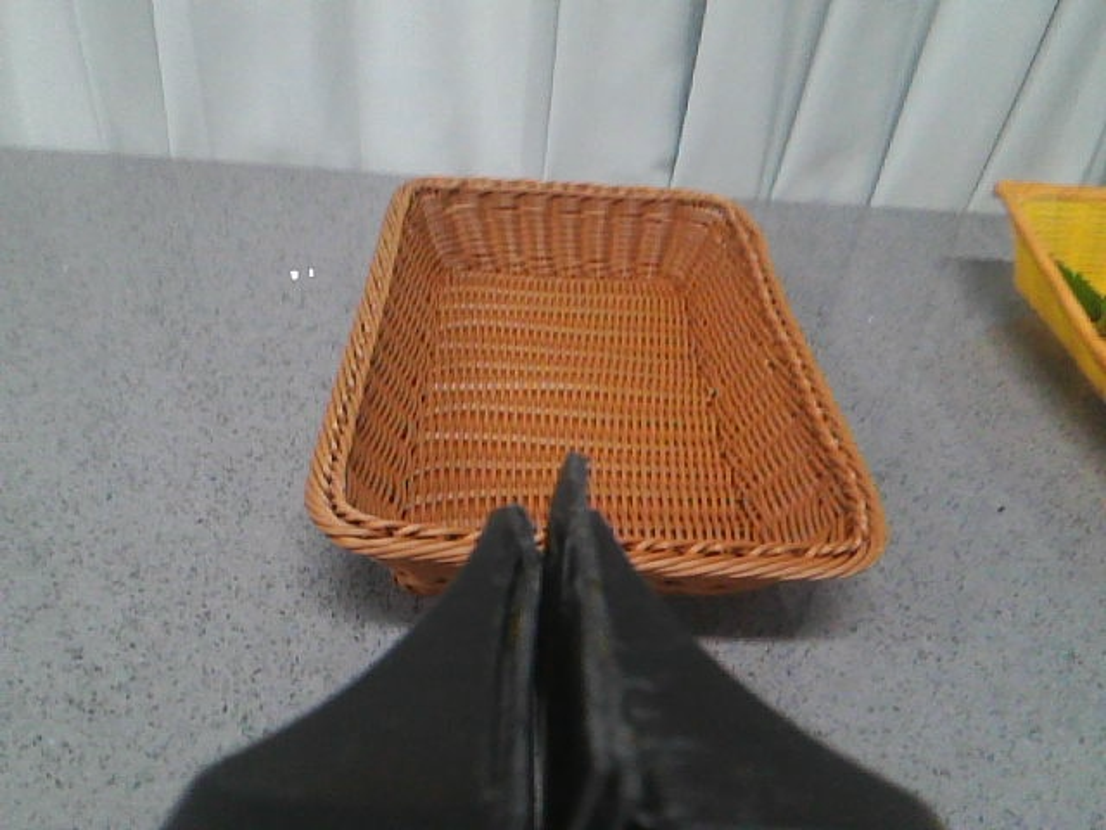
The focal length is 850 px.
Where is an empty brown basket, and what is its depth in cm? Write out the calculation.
Position in the image: (356, 398)
Endpoints: (334, 386), (826, 386)
Span in the image = 826 − 334 = 492 px
True span ≈ 24.5 cm
Distance from the camera = focal length × true span / span in the image = 850 × 24.5 / 492 = 42.3 cm
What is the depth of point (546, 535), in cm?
11.5
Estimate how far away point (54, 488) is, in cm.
42.1
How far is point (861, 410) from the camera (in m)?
0.530
